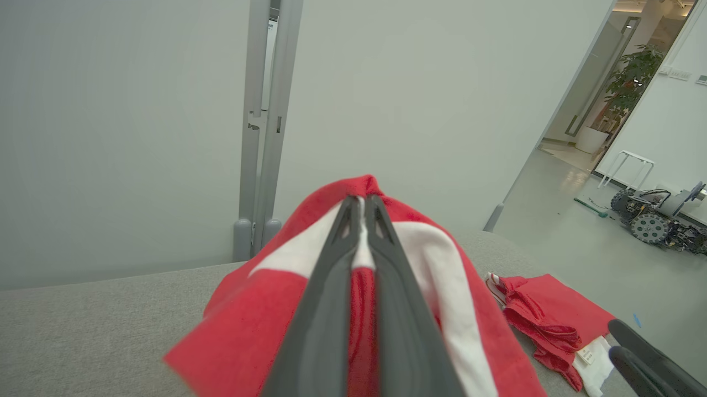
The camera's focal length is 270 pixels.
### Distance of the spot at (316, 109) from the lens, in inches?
~23.2 in

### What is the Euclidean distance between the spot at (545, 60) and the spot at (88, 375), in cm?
~115.7 cm

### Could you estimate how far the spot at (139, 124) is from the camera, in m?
~0.471 m

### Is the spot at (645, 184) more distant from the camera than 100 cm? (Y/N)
Y

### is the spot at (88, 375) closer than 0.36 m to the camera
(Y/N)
Y

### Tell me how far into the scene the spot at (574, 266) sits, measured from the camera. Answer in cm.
~157.5 cm

